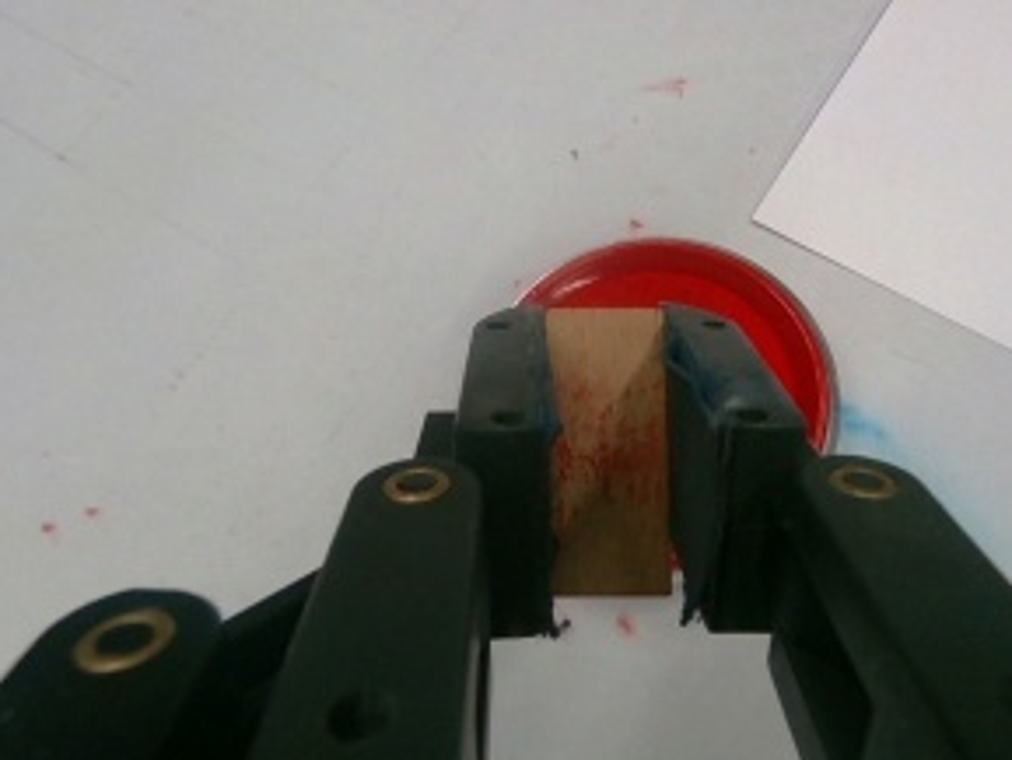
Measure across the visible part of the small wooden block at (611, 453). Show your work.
Physical size ≈ 4.1 cm
Edge pixels: (607, 308), (615, 595)
Size in pixels = sqrt((615 - 607)^2 + (595 - 308)^2) = 287 px
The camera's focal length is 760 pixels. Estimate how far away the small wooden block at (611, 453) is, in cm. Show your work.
Depth = focal length * physical size / size in pixels = 760 * 4.1 / 287 = 10.9 cm
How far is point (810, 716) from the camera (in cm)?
7.7
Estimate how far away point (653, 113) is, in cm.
20.4
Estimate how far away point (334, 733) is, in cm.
5.2
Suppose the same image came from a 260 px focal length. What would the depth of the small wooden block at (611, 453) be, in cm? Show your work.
Depth = focal length * physical size / size in pixels = 260 * 4.1 / 287 = 3.7 cm
